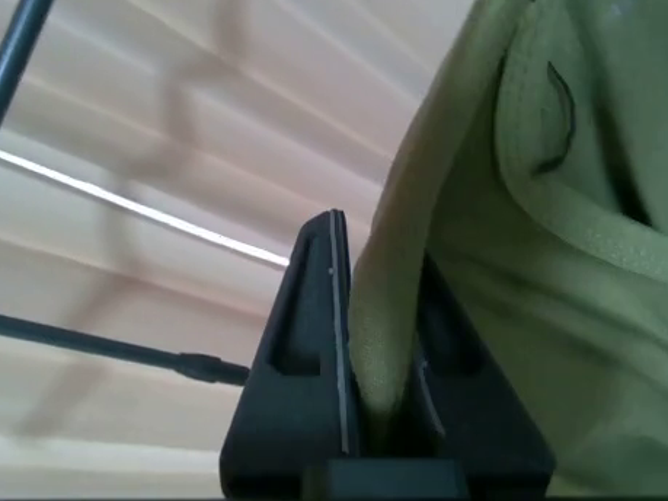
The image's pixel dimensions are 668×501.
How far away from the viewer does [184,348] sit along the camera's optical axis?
0.810 meters

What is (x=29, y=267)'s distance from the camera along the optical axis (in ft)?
2.135

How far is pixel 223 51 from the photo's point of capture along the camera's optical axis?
0.697m

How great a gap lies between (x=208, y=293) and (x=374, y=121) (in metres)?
0.433

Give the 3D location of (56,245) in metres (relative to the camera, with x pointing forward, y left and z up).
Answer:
(0.662, 0.397, 0.008)

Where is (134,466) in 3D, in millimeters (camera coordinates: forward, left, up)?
(841, 362, -392)

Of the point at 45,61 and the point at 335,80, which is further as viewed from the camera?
the point at 335,80

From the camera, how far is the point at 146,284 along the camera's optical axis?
761mm

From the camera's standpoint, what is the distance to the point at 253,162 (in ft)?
2.546

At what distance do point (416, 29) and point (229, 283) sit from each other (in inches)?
22.53

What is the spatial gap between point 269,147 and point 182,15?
0.756 ft

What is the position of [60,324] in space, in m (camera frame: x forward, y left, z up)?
(0.680, 0.402, -0.108)

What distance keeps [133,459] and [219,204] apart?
0.488m

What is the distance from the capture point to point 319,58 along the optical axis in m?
0.782

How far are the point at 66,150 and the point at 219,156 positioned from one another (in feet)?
0.704

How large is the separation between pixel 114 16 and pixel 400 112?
1.674 ft

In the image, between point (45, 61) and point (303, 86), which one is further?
point (303, 86)

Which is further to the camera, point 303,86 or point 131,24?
point 303,86

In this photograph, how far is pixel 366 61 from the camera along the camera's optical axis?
2.730 feet

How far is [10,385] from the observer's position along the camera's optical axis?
678mm

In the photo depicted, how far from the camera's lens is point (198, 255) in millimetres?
779
